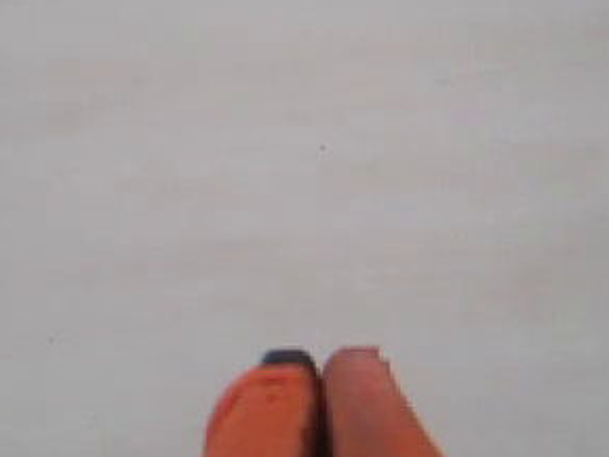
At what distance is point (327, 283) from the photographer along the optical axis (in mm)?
389

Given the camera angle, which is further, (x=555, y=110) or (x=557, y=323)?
(x=555, y=110)

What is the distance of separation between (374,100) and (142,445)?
0.22 m

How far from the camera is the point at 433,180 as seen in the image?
17.24 inches

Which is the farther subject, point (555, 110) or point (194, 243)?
point (555, 110)

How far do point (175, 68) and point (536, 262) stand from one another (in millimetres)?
213

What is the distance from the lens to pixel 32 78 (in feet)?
1.67

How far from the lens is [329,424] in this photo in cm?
9.9

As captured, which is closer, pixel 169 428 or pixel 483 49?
pixel 169 428

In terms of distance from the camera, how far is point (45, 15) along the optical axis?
559mm

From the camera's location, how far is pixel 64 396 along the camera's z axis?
0.35m

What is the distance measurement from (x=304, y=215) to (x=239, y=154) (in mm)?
53

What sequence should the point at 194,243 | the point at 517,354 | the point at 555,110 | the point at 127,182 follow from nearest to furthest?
the point at 517,354 < the point at 194,243 < the point at 127,182 < the point at 555,110

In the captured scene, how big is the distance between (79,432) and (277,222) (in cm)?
12.1

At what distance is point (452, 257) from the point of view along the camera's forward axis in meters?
0.40

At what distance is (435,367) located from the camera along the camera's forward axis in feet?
1.17

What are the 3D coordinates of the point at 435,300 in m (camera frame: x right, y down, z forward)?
(0.048, 0.026, 0.381)

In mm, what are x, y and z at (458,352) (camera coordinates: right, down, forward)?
(53, 42, 361)

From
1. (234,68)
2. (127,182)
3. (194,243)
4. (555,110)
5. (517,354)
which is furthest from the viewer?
(234,68)

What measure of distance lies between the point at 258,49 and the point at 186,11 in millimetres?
60

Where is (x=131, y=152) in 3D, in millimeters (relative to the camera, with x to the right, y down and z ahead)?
(-76, -34, 458)

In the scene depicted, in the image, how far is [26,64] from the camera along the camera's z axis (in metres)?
0.52

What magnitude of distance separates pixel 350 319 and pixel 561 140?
0.15 metres
